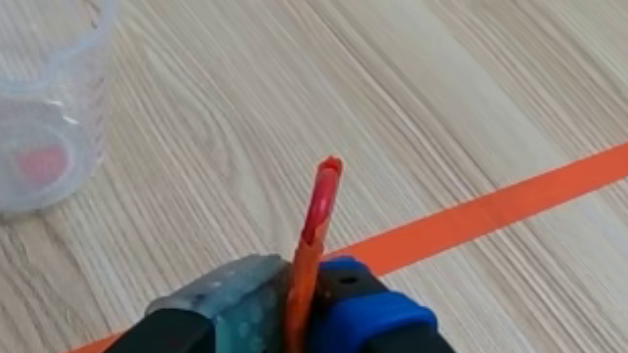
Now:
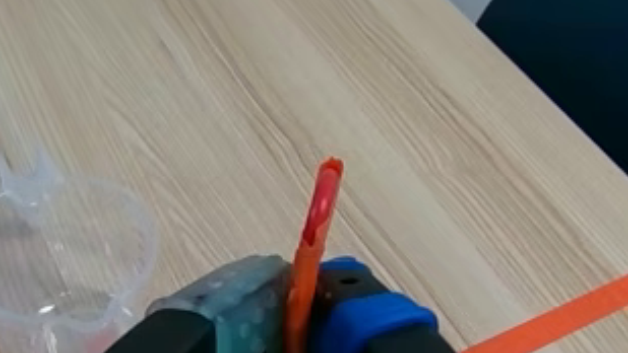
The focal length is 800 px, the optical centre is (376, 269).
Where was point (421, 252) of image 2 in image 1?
[436, 85]
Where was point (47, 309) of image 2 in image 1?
out of view
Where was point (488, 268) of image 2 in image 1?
[515, 108]
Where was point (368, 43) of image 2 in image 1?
out of view
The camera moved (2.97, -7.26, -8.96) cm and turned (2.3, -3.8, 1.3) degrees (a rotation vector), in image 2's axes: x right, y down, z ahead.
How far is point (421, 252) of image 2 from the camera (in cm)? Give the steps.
Match in image 1: (436, 85)
Lens distortion: small
Without the rotation = (436, 85) rotated by (-2.3, 3.8, -1.3) degrees = (485, 115)
Shift in y = 115 − 252 = -137 px
Pixels from centre = 115 − 269 = -154 px
Depth = (focal length × move down − pixels from centre × move ahead) ÷ shift = (800 × (-7.26) − (-154) × (-8.96)) ÷ (-137) = (-5808 − 1379.84) ÷ (-137) = -7187.84 ÷ (-137) = 52.5 cm
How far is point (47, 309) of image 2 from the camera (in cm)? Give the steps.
Match in image 1: out of view, so can't triangulate
Depth by eye ≈ 45.1 cm
